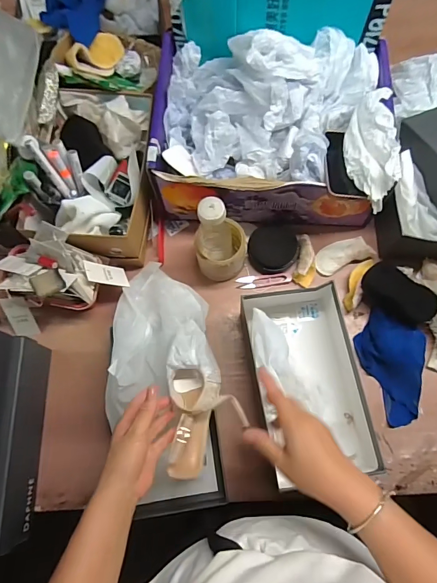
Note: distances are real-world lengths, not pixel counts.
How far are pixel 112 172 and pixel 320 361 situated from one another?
49.9 centimetres

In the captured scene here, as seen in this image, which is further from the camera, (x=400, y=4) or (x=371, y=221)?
(x=400, y=4)

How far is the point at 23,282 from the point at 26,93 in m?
0.308

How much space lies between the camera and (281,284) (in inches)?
27.19

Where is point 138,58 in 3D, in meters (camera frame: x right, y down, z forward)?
(-0.153, -0.449, 0.762)

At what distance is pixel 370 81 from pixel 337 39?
8.9 cm

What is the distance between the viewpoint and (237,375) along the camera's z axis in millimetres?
641

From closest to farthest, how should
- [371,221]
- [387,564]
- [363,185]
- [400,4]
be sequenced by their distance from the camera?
[387,564] < [363,185] < [371,221] < [400,4]

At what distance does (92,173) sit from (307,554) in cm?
62.4

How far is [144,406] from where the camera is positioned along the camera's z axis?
1.465 ft

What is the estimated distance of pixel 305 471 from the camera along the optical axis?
1.200 feet

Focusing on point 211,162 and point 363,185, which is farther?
point 211,162

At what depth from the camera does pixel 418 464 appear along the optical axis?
0.572m

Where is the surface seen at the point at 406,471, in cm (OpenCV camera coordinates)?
(30.4, 29.1, 57.0)

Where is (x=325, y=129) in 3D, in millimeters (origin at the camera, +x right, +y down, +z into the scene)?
(185, -275, 646)

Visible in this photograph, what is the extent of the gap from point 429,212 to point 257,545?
58.6 cm

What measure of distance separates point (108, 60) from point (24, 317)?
1.698ft

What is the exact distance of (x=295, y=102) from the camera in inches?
25.01

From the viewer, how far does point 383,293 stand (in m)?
0.637

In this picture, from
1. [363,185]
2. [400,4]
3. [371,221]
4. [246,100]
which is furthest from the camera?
[400,4]

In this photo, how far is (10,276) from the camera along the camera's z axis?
0.650 metres

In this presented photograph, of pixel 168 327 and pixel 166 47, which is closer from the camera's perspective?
pixel 168 327

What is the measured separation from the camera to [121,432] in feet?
1.430
